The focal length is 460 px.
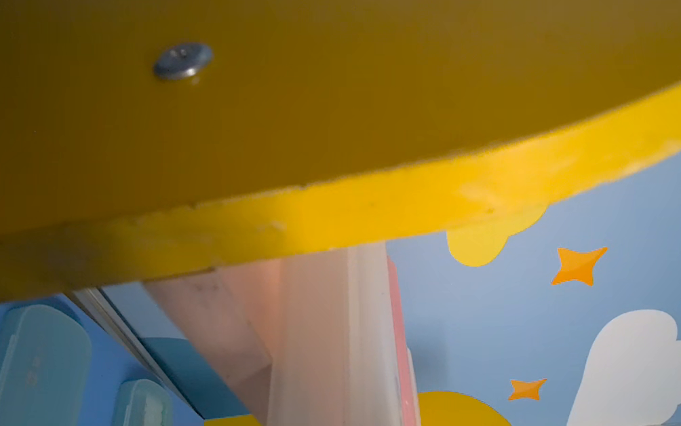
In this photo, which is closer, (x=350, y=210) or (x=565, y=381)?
(x=350, y=210)

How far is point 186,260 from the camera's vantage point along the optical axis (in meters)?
0.07

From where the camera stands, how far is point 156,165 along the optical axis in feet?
0.23

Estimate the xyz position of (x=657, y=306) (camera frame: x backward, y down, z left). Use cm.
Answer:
(-54.9, 11.3, -40.5)

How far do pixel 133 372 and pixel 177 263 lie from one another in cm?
45.0

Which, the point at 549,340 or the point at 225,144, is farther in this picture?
the point at 549,340

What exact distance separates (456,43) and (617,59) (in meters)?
0.02

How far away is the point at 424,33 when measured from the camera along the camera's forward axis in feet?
0.25

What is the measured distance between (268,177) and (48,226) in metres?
0.03

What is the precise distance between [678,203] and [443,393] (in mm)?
315

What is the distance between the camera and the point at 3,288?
0.233ft

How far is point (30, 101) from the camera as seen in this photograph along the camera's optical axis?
0.09 m

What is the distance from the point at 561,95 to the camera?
6.0cm

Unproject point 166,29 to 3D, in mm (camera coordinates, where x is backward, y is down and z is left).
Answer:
(-96, -33, 34)

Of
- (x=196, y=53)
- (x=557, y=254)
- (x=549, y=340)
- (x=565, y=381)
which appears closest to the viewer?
(x=196, y=53)

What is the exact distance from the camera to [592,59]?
0.205 ft

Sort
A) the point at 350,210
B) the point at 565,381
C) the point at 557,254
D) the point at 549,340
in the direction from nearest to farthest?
the point at 350,210 → the point at 557,254 → the point at 549,340 → the point at 565,381

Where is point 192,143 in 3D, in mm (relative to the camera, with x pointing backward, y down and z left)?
(-70, -9, 22)

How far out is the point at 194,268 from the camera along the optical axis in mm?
68

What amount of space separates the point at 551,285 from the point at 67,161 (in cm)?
55.1

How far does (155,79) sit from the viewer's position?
8.4 centimetres

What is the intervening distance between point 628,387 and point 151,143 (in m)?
0.81
